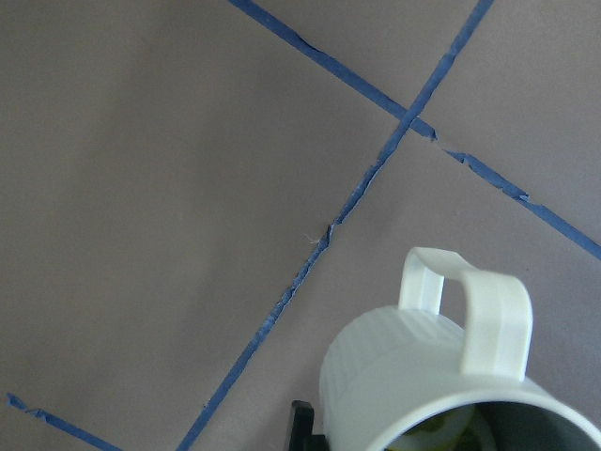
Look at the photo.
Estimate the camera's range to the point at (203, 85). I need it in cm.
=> Roughly 34.1 cm from the viewpoint.
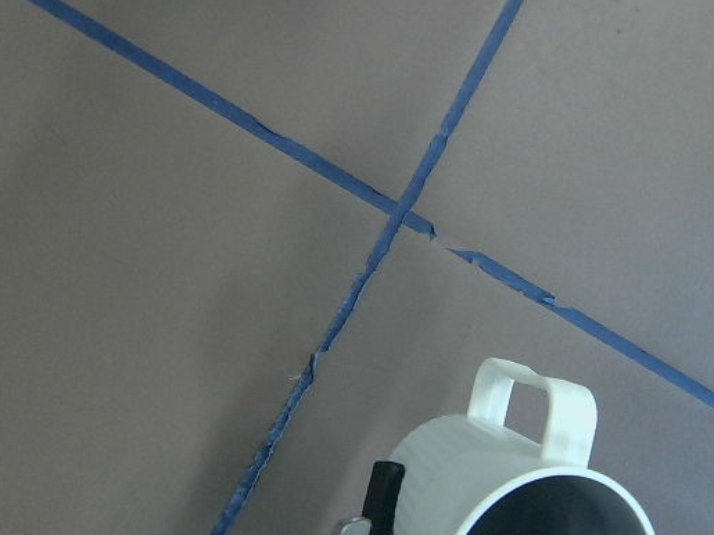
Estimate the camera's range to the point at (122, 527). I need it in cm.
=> Roughly 39.9 cm from the viewpoint.
